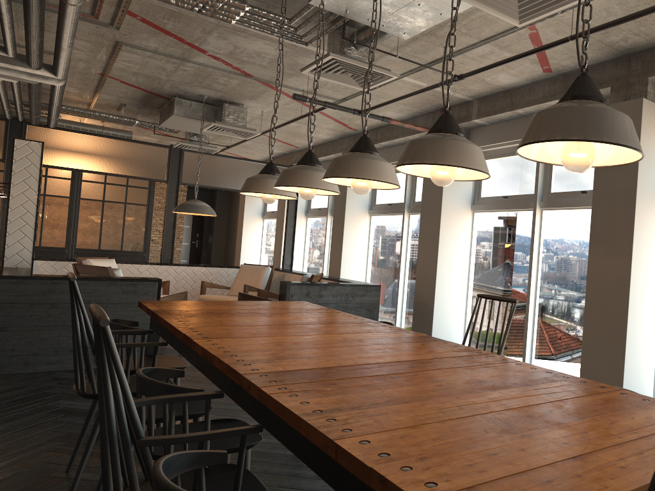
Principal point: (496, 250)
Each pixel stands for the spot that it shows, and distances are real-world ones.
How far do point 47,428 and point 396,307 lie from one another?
16.0ft

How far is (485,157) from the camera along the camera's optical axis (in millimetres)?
6797

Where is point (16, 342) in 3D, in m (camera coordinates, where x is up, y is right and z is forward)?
(-0.77, -4.02, 4.46)

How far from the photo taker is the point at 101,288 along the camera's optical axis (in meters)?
4.82

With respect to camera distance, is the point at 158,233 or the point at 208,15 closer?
the point at 208,15

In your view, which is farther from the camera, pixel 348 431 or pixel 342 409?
pixel 342 409

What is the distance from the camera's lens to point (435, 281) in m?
6.49

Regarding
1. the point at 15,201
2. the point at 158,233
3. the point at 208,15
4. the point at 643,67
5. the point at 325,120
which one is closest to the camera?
the point at 208,15

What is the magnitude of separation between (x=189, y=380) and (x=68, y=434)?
56.4 inches

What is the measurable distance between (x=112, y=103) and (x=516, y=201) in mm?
6126

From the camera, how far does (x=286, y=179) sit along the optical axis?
2873mm

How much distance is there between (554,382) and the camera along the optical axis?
203cm

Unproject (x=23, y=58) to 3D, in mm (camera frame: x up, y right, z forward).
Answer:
(1755, -4317, 4851)

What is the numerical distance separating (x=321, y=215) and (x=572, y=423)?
976 centimetres

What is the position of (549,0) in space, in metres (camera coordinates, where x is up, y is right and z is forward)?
(1.40, 0.29, 2.99)

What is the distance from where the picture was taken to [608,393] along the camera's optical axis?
1.93 m

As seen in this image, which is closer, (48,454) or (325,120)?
(48,454)

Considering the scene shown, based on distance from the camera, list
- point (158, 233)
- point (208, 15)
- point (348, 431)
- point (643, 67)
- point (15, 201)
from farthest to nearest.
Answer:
point (158, 233) > point (15, 201) > point (643, 67) > point (208, 15) > point (348, 431)

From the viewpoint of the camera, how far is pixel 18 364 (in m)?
4.48

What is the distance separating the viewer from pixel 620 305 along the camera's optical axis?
444 cm

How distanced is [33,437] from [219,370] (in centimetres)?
196

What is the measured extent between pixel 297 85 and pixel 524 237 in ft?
10.4

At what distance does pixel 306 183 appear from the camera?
2.86 metres
